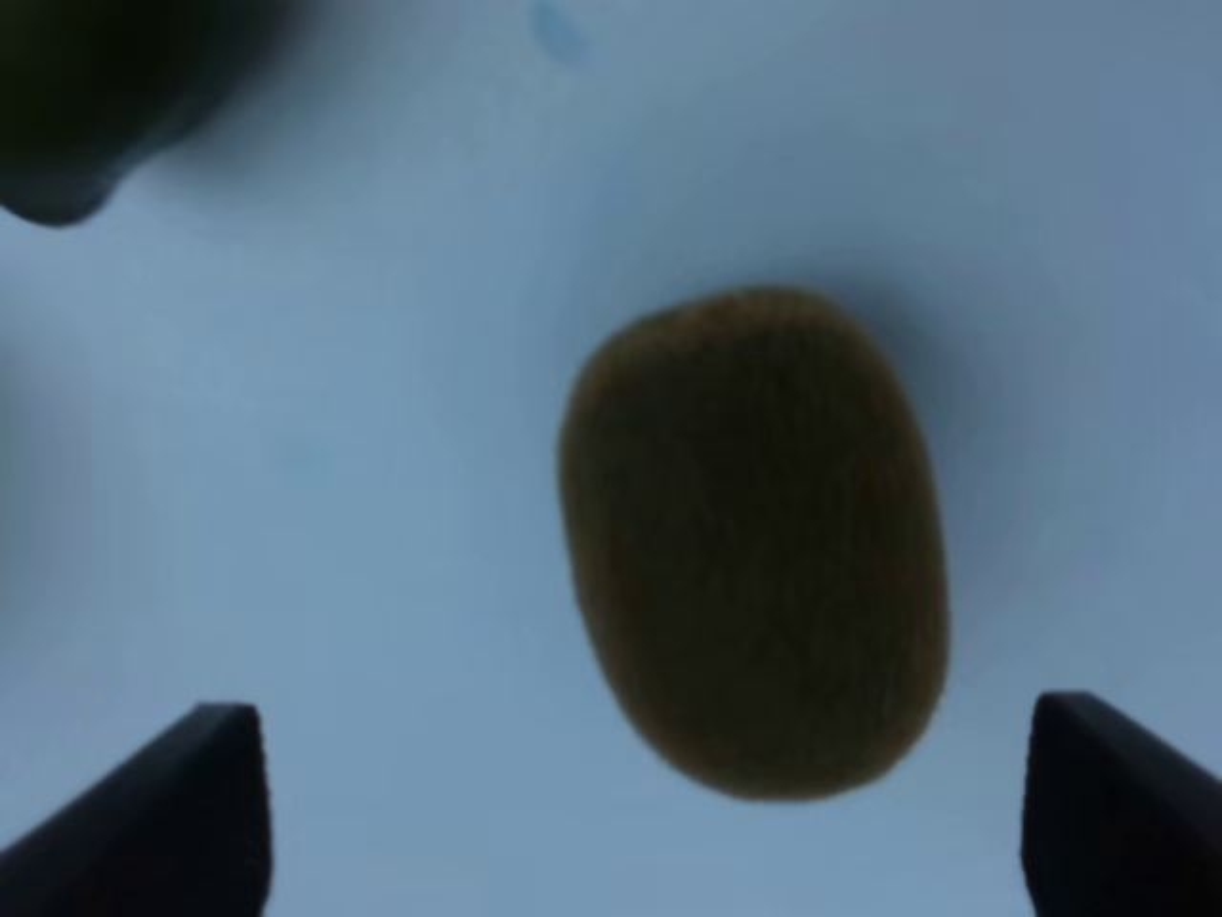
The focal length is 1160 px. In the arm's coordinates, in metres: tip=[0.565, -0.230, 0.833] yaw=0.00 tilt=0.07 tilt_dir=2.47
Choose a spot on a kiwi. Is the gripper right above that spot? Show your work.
Kiwi: at (757, 543)
Where the gripper would land: (642, 542)
Gap right in the image ~ 0.017 m
Gap up in the image ~ 0.001 m
Image right, in the arm's axes = (cos(yaw), sin(yaw)) = (cos(0.00), sin(0.00)) = (1.000, 0.000)
Image up, in the arm's axes = (-sin(yaw), cos(yaw)) = (0.000, 1.000)
Move = gap right * image right + gap up * image up = 0.017 * (1.000, 0.000) + 0.001 * (0.000, 1.000) = (0.017, 0.001) m
New position = tip + move = (0.565, -0.230) + (0.017, 0.001) = (0.582, -0.229) m
Length of the move = sqrt(0.017**2 + 0.001**2) = 0.017 m
Lined up (within 0.02 m)? 0.017 < 0.02, so yes
